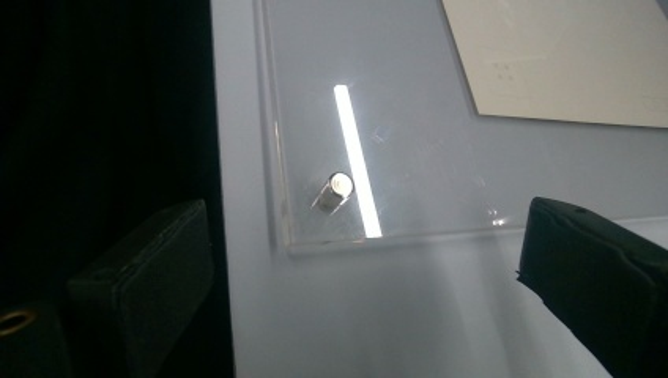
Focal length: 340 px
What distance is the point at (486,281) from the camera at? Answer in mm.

Approximately 139 millimeters.

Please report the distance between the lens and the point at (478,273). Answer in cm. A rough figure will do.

Approximately 14 centimeters.

